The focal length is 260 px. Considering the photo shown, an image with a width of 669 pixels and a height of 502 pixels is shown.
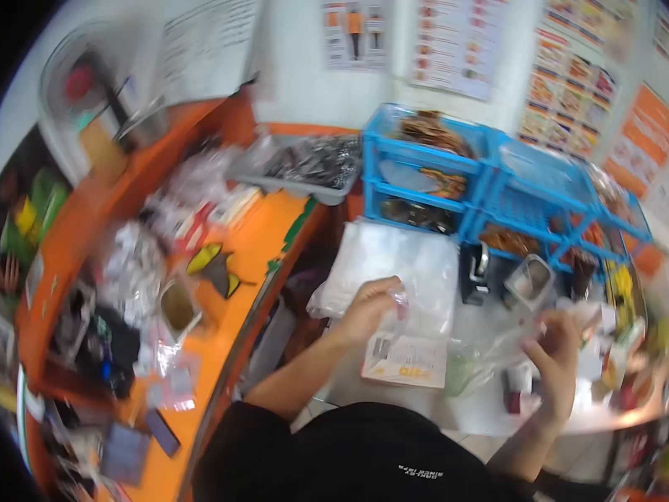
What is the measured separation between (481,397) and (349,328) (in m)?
0.441

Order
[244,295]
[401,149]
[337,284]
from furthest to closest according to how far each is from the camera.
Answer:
[244,295]
[337,284]
[401,149]

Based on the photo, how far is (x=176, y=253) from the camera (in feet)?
2.444

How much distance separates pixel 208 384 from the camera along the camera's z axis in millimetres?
565

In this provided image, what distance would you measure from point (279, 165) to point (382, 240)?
517 mm

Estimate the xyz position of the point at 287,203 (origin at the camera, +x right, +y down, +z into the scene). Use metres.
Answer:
(-0.167, -0.166, 0.895)

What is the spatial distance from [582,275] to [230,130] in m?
1.501

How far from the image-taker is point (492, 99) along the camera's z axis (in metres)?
0.479

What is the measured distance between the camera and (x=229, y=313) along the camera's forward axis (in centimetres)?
68.8

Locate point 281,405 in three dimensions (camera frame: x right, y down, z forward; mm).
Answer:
(-85, 226, 327)

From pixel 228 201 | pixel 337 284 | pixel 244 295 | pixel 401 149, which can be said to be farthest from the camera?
pixel 228 201

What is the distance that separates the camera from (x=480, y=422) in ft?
1.485

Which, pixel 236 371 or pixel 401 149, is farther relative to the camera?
pixel 236 371

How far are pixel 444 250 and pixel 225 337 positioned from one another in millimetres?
641

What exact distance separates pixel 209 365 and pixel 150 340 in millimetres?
268

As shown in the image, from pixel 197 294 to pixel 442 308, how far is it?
70.9 centimetres

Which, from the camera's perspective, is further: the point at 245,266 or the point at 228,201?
the point at 228,201

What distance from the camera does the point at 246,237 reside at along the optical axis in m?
0.827

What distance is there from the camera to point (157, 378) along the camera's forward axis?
0.585 m

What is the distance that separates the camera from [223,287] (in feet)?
2.350

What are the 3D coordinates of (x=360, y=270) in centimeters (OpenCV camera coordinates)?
(6.5, 4.9, 63.3)

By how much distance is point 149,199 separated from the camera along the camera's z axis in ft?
2.260
